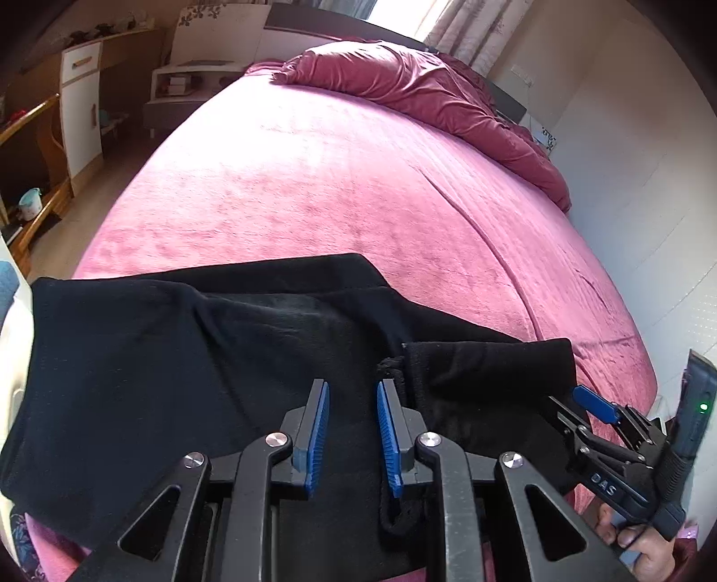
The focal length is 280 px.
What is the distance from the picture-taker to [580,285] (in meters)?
0.544

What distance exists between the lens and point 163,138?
105.2 centimetres

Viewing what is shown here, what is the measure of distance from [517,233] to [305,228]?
481 millimetres

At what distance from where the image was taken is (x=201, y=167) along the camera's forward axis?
0.987 ft

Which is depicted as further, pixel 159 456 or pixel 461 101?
pixel 461 101

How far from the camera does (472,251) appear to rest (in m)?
0.375

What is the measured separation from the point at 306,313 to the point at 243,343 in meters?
0.053

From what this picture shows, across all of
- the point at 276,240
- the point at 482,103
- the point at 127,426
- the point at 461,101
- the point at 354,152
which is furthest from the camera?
the point at 482,103

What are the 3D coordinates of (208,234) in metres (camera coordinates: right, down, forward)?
(-0.145, -0.080, 0.244)

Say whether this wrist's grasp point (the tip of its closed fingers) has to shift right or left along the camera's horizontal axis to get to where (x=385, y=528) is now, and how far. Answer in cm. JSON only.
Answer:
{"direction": "right", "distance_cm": 2.2}

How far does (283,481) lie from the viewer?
66mm

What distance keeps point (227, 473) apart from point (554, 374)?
12.67 inches

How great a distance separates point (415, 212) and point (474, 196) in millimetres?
256

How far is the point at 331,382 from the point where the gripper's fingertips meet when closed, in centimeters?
6.4

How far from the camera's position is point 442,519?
4.8 centimetres

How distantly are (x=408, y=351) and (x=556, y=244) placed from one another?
2.404 ft

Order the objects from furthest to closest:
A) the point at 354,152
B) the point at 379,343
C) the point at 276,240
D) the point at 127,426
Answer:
the point at 354,152 → the point at 276,240 → the point at 379,343 → the point at 127,426

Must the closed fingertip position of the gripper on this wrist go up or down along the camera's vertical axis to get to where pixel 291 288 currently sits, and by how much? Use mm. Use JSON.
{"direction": "up", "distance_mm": 55}

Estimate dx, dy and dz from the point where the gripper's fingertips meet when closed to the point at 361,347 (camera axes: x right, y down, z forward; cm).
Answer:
(0.8, -0.8, 8.2)

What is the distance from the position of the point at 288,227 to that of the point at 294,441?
0.244 m

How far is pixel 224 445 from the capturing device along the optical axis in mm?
146

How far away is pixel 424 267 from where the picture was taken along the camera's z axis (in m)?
0.314

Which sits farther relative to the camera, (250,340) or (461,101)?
(461,101)

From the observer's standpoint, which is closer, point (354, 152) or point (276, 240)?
point (276, 240)

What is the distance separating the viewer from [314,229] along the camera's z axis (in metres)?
0.290

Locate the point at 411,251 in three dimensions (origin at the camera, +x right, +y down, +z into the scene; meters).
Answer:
(0.071, -0.075, 0.322)

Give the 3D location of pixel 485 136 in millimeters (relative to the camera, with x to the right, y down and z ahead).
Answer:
(568, -756, 904)
